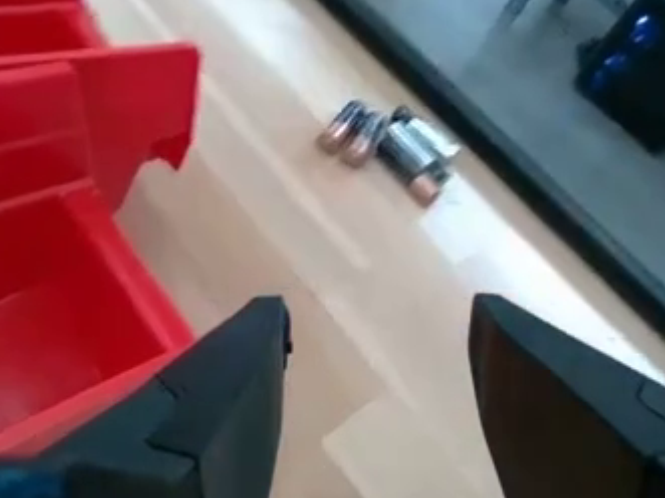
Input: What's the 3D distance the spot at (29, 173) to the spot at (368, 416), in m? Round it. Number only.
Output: 0.17
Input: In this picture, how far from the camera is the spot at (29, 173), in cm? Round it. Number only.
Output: 21
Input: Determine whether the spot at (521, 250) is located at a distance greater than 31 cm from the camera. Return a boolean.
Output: true
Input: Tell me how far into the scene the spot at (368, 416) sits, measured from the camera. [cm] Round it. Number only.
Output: 29
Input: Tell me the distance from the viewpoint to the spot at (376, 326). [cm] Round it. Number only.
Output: 32
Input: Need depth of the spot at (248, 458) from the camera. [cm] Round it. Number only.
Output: 8
